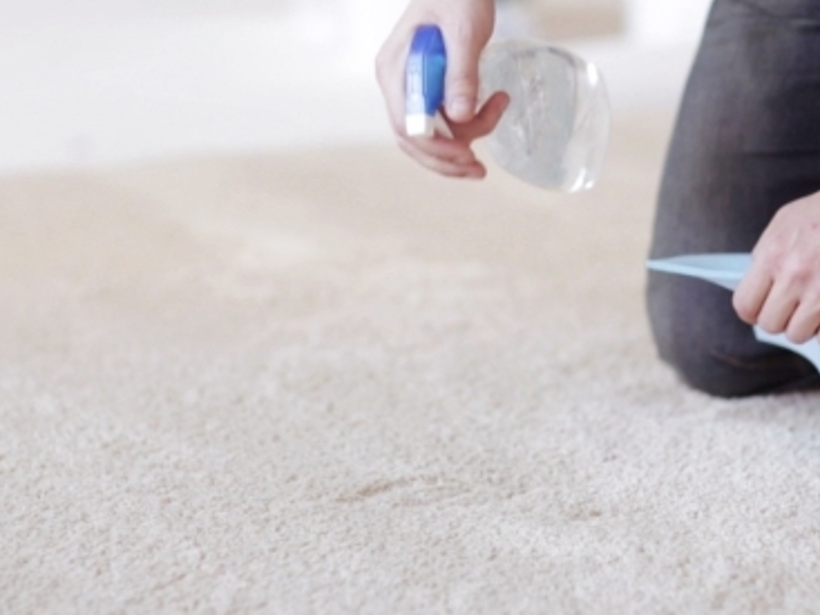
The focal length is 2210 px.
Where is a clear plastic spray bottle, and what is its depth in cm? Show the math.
Pixel: (532, 115)
Edge pixels: (407, 61), (606, 142)
Size in pixels = sqrt((606 - 407)^2 + (142 - 61)^2) = 215 px
True size: about 20.1 cm
Depth = focal length * true size / size in pixels = 2210 * 20.1 / 215 = 206.6 cm
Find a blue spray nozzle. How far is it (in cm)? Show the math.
Pixel: (425, 81)
Edge pixels: (421, 137), (427, 25)
Size in pixels = sqrt((427 - 421)^2 + (137 - 25)^2) = 112 px
True size: about 9.4 cm
Depth = focal length * true size / size in pixels = 2210 * 9.4 / 112 = 185.5 cm
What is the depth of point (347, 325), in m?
2.348
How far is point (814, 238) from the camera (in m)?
1.907
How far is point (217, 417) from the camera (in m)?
2.089
